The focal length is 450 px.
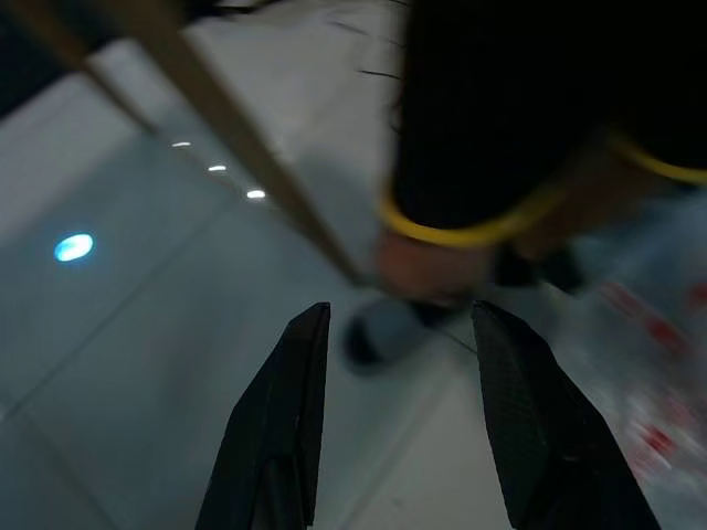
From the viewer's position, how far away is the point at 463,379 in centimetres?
67.4

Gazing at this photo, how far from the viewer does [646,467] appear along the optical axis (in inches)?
22.71

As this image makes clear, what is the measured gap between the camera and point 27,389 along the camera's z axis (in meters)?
0.803

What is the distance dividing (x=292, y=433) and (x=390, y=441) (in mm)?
627

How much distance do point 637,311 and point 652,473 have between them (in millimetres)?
210

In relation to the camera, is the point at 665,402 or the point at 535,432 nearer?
the point at 535,432

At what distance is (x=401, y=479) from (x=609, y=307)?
0.392m

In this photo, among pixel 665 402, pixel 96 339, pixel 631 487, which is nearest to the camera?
pixel 631 487

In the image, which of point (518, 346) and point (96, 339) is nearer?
point (518, 346)

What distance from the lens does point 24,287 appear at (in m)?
0.868

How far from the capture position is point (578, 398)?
76 millimetres

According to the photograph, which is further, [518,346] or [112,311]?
[112,311]

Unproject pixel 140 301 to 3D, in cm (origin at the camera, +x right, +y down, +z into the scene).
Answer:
(-39.0, 8.2, 82.7)

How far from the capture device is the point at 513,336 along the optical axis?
0.294 ft

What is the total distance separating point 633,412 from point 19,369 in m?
1.007

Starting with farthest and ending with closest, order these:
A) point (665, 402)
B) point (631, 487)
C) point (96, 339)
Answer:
1. point (96, 339)
2. point (665, 402)
3. point (631, 487)

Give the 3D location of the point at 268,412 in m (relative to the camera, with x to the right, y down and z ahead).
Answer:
(-0.013, 0.025, 0.071)

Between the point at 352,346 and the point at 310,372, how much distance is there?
63.6 centimetres

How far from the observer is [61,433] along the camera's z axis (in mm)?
776

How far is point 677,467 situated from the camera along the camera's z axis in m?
0.563

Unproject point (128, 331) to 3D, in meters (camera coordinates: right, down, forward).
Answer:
(-0.405, 0.134, 0.811)

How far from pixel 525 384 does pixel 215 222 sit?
851mm

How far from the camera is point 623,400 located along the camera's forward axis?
61.1 centimetres
